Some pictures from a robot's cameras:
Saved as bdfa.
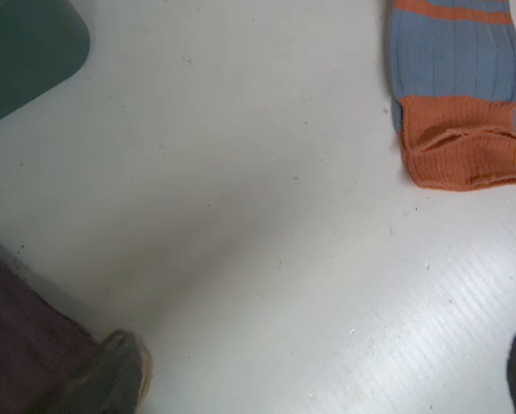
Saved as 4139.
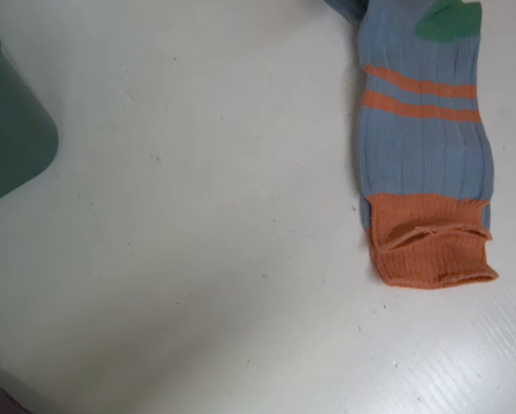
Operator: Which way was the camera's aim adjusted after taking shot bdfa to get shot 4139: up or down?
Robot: up
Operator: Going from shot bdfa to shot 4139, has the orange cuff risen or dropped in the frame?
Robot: dropped
